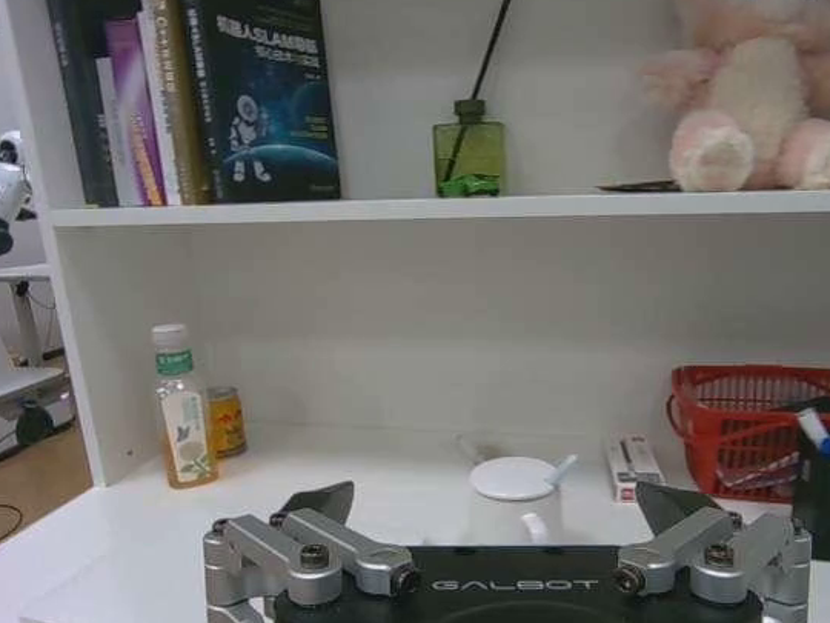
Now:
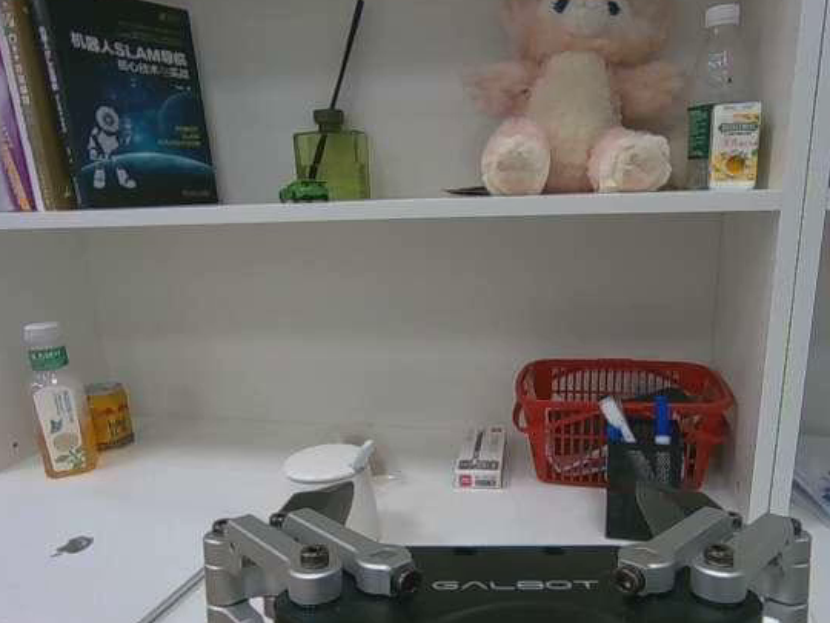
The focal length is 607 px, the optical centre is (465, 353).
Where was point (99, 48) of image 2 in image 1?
[240, 33]
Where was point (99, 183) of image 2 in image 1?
[238, 176]
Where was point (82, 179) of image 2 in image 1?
[223, 171]
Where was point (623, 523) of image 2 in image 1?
[829, 544]
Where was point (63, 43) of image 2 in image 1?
[212, 27]
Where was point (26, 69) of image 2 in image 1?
[173, 55]
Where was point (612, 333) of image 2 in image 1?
[762, 338]
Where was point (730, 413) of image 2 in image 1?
out of view
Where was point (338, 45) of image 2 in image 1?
[482, 32]
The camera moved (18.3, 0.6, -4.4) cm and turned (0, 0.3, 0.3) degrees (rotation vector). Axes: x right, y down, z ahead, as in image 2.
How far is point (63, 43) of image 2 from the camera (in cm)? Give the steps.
Same point in image 1: (212, 27)
Lens distortion: small
With the camera's turn undone = (212, 27) rotated by (0, -0.3, -0.3) degrees = (207, 28)
Parallax in x = 207 − 63 = 144 px
Pixels from centre = 207 − 465 = -258 px
Depth = (focal length × move right − pixels from centre × move ahead) ÷ parallax = (607 × 18.3 − (-258) × (-4.4)) ÷ 144 = (11108.1 − 1135.2) ÷ 144 = 9972.9 ÷ 144 = 69.3 cm
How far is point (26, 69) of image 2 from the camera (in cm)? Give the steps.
Same point in image 1: (173, 55)
Lens distortion: small
With the camera's turn undone = (173, 55) rotated by (0, -0.3, -0.3) degrees = (168, 56)
Parallax in x = 168 − 26 = 142 px
Pixels from centre = 168 − 465 = -297 px
Depth = (focal length × move right − pixels from centre × move ahead) ÷ parallax = (607 × 18.3 − (-297) × (-4.4)) ÷ 142 = (11108.1 − 1306.8) ÷ 142 = 9801.3 ÷ 142 = 69.0 cm
